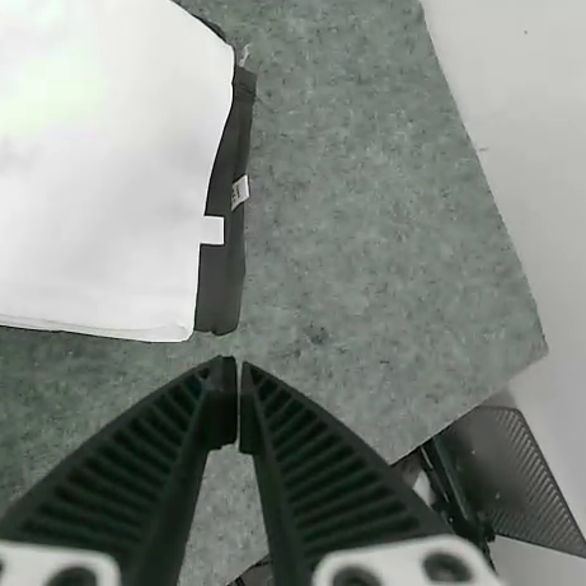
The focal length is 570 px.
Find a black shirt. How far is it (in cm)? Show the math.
Position in the image: (223, 249)
Edges: (216, 335), (237, 66)
Apparent size = sqrt((237 - 216)**2 + (335 - 66)**2) = 270 px
Real size ~ 14.2 cm
Depth = focal length * real size / apparent size = 570 * 14.2 / 270 = 30.0 cm
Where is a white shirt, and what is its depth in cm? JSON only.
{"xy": [46, 154], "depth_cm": 25.9}
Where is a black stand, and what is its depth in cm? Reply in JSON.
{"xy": [506, 483], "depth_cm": 86.1}
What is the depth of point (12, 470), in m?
0.29
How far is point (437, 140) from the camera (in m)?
0.44
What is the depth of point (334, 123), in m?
0.40
